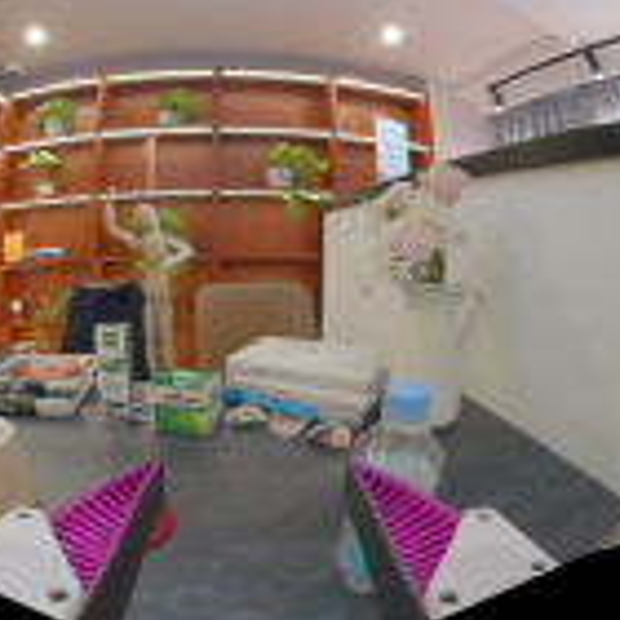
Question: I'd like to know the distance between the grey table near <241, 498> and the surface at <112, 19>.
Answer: The estimated distance from the surface at <112, 19> to the grey table near <241, 498> is 239.1cm.

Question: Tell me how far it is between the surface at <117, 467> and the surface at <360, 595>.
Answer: A string stretched from the surface at <117, 467> to the surface at <360, 595> would measure 31.7cm.

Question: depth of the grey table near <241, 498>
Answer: The camera is separated from the grey table near <241, 498> by 37.3cm.

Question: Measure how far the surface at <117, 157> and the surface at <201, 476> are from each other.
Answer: The straight-line distance between the surface at <117, 157> and the surface at <201, 476> is 242.8cm.

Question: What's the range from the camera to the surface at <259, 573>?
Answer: The surface at <259, 573> has a depth from the camera of 26.4cm.

